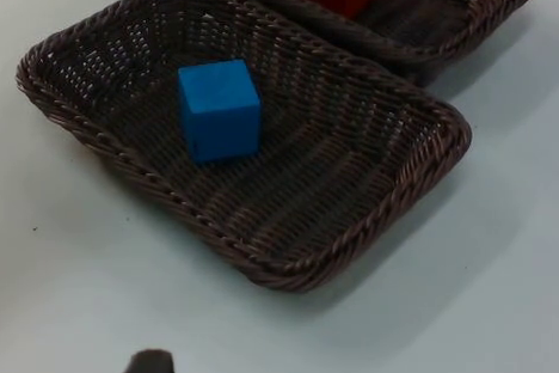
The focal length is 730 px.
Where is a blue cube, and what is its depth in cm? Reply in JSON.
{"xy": [217, 109], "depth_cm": 49.5}
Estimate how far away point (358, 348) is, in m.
0.44
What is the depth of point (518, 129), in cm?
56.7
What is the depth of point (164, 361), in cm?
11.2
